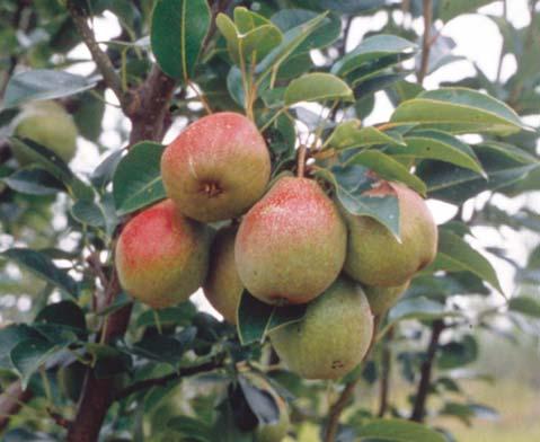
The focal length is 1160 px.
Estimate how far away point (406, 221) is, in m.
0.704
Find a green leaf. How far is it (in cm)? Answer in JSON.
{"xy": [459, 112], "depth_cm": 71.3}
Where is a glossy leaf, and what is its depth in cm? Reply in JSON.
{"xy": [43, 86], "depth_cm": 87.2}
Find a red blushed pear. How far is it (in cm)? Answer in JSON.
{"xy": [291, 244], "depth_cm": 67.9}
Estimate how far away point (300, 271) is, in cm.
67.5
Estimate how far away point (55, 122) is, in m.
1.123
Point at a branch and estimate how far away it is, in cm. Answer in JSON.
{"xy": [170, 378], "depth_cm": 89.9}
